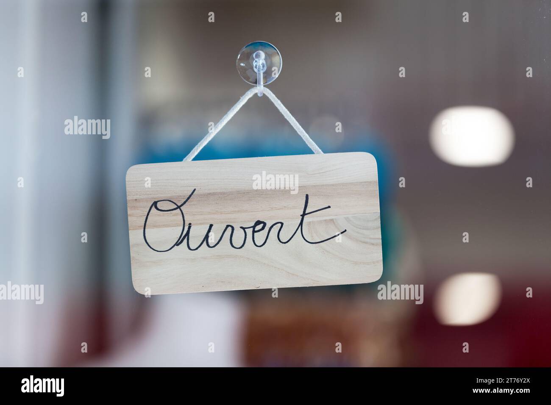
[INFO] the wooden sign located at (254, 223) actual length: 18.0 centimeters
